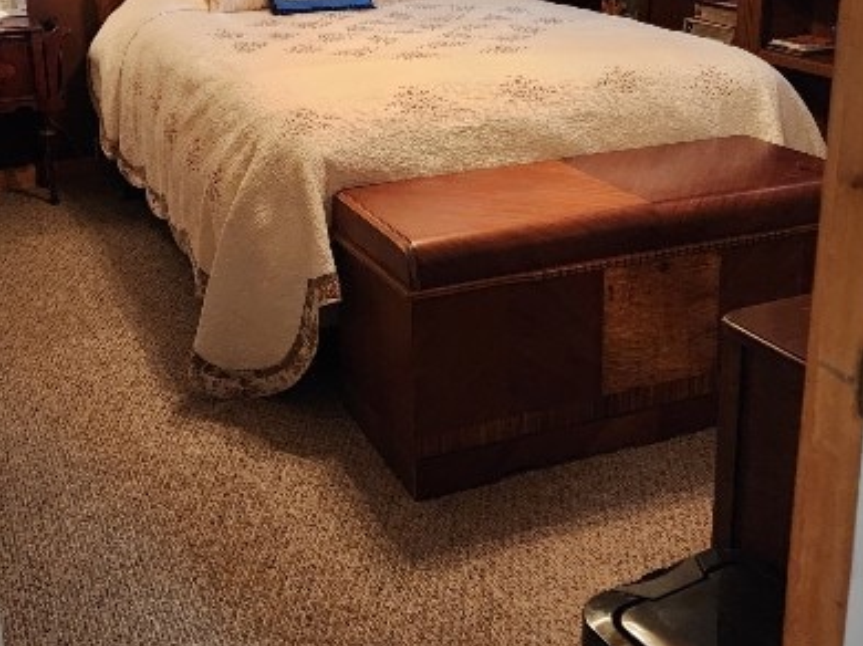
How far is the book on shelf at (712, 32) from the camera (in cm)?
468.0
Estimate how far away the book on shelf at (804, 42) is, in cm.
423.8
